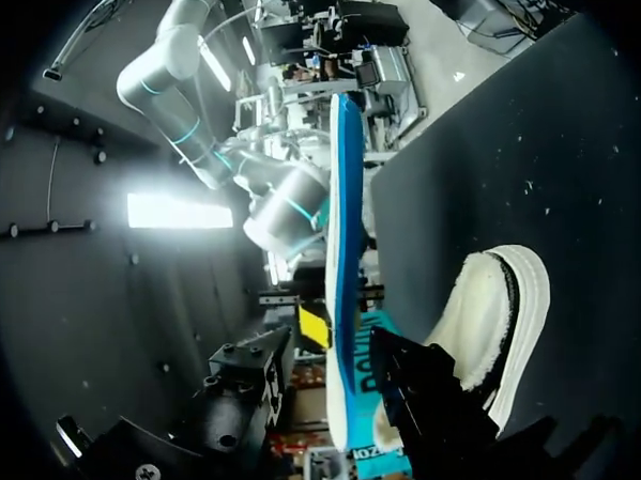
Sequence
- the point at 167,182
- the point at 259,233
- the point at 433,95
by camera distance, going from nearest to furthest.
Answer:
the point at 259,233, the point at 433,95, the point at 167,182

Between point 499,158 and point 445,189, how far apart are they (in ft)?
0.36

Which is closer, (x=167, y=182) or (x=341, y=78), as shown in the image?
(x=341, y=78)

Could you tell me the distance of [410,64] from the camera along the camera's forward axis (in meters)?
1.34

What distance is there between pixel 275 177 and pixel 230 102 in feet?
15.49

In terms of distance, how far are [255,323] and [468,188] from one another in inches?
214.46

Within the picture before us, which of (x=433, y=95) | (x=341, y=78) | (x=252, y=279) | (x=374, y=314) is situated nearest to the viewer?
(x=374, y=314)

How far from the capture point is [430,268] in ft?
1.05

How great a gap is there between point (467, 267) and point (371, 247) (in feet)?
3.81

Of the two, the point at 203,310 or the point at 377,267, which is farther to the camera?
the point at 203,310

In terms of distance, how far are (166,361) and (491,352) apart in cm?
330.7

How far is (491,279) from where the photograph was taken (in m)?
0.12

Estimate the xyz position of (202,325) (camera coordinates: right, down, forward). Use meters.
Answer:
(-1.940, 1.368, 3.151)

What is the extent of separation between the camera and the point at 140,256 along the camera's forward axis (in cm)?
209.1

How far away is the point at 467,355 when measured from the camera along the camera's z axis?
12.9 cm

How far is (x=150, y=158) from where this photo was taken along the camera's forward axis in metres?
2.06

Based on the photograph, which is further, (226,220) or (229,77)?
(229,77)

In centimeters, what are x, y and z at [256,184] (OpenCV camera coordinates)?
(-14.2, -12.3, 47.7)

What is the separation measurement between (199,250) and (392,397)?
153.54 inches

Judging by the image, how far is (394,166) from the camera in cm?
42.9

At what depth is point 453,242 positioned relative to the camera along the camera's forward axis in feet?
0.81

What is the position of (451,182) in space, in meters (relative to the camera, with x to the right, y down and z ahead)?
(0.156, -0.072, 0.234)

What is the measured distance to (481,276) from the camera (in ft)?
0.44
